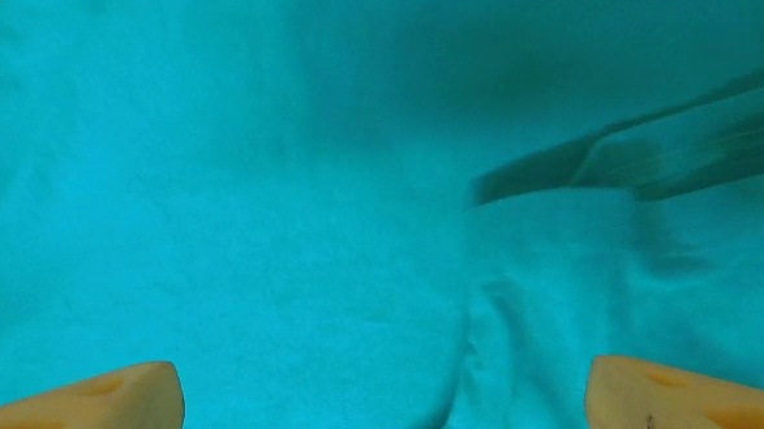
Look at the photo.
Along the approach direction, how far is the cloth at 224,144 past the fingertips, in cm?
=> 12.4 centimetres.
